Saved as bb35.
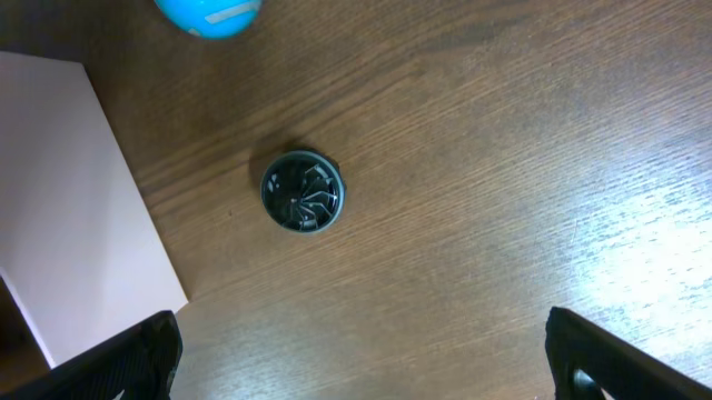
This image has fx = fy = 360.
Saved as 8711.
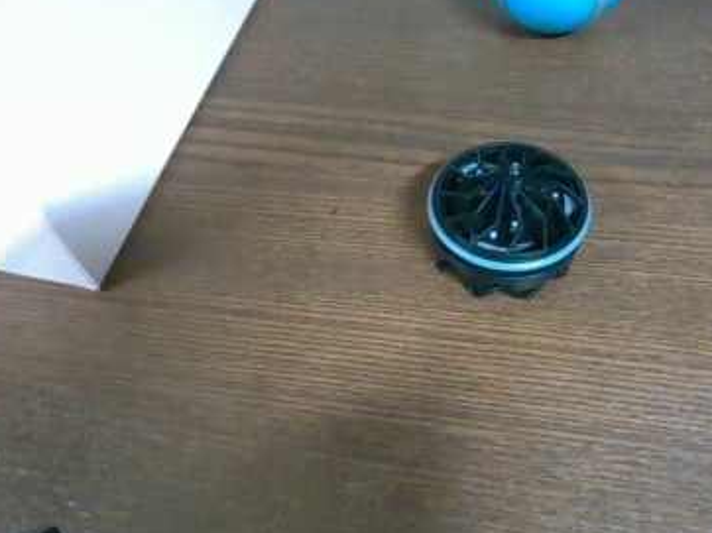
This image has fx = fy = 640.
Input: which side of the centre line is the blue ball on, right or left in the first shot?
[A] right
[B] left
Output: [B] left
